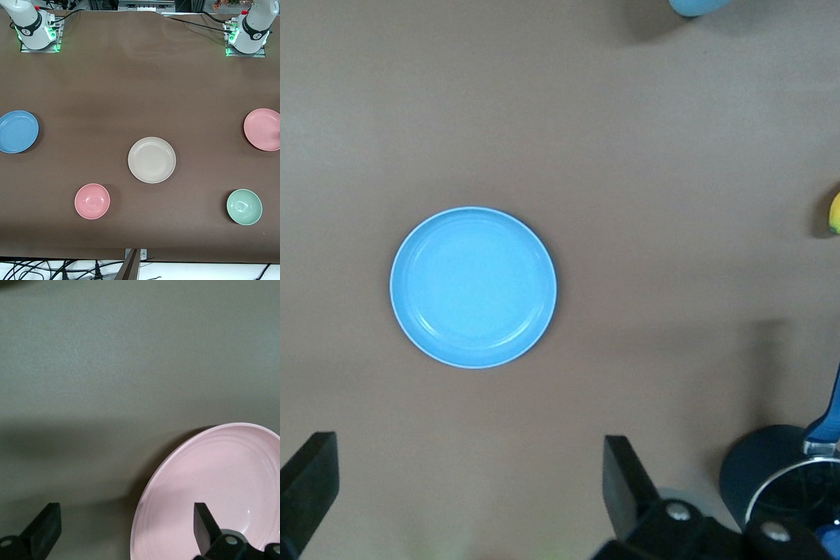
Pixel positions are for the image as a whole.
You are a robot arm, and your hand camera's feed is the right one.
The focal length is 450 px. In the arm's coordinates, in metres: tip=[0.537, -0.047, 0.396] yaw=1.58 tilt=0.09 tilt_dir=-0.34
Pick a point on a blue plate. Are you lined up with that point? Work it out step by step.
Blue plate: pixel (472, 289)
Where the gripper would land: (501, 267)
Gap right in the picture ≈ -0.036 m
Gap up in the picture ≈ -0.027 m
Picture right, in the arm's axes = (cos(yaw), sin(yaw)) = (cos(1.58), sin(1.58)) = (-0.009, 1.000)
Picture up, in the arm's axes = (-sin(yaw), cos(yaw)) = (-1.000, -0.009)
Move = gap right · picture right + gap up · picture up = -0.036 · (-0.009, 1.000) + (-0.027) · (-1.000, -0.009) = (0.027, -0.036) m
Target = tip + move = (0.537, -0.047) + (0.027, -0.036) = (0.564, -0.083) m
Distance to move = √(0.027² + (-0.036)²) = 0.045 m
Lined up (within 0.02 m)? 0.045 ≥ 0.02, so no
